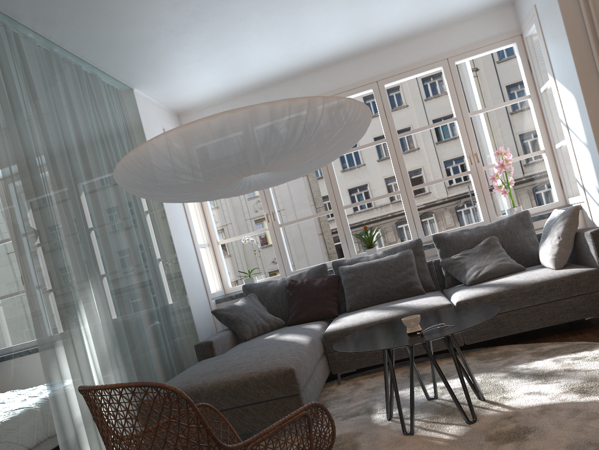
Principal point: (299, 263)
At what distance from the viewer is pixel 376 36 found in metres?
4.80

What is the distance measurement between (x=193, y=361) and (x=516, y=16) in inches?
169

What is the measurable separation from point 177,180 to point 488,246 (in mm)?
2704

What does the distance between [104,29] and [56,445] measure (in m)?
2.63

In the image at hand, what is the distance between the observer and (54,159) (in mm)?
3136

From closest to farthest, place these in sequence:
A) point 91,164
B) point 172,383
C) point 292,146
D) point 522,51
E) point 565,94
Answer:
point 292,146 < point 172,383 < point 91,164 < point 565,94 < point 522,51

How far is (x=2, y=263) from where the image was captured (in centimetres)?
251

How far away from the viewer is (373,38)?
15.8 feet

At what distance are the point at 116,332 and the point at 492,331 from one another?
250 cm

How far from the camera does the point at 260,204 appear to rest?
63.6 meters

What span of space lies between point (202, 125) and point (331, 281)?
2470 millimetres

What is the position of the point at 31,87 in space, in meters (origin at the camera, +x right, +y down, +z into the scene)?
(-1.61, -1.06, 3.10)

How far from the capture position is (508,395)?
2625 mm

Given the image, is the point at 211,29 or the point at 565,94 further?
the point at 565,94

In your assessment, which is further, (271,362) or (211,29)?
(211,29)

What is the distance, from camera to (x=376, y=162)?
59.2 metres

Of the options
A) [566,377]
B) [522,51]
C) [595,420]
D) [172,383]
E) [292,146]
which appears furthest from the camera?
[522,51]

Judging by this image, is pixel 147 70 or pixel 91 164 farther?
pixel 147 70

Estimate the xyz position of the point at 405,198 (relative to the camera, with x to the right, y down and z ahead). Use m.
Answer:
(1.04, -0.64, 5.08)

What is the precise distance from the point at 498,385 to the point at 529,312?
87cm

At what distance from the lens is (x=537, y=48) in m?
24.8

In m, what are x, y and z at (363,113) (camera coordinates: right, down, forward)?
(0.33, -0.76, 2.64)

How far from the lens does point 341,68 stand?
514cm
